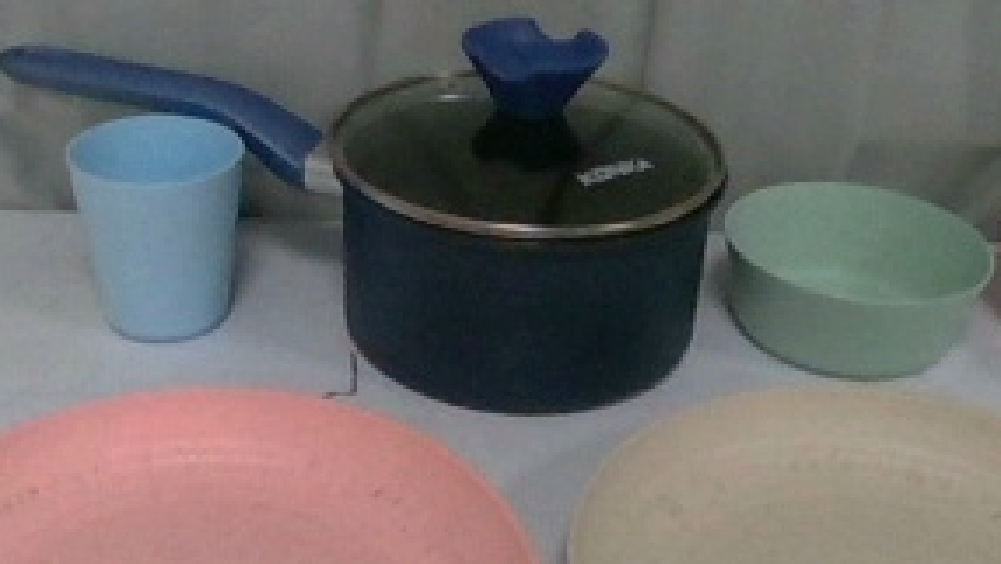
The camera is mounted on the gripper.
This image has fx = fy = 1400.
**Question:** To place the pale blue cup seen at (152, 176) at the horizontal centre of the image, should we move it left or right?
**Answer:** Right

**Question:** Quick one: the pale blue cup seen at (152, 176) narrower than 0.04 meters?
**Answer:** No

